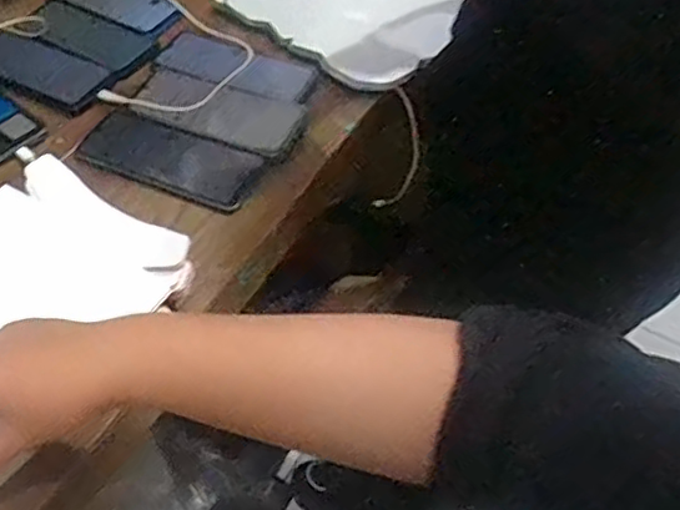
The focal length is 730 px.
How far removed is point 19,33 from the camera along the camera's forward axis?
0.705 metres

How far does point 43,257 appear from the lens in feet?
1.705

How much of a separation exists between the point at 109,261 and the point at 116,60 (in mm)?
291

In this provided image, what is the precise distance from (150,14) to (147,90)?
137mm

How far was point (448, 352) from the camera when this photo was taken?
0.396 metres

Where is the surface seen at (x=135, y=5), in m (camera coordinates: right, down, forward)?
(-0.233, -0.285, 0.795)

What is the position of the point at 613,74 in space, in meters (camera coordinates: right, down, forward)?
(0.209, -0.149, 0.674)

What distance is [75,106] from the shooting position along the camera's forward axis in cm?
66.2

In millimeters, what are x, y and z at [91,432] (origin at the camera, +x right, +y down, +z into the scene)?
(-143, 102, 401)

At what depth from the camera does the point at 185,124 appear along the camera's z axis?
26.38 inches

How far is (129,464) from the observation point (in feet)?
2.775

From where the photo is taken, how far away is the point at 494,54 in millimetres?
716

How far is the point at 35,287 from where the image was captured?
0.506m

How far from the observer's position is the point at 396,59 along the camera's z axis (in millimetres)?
787
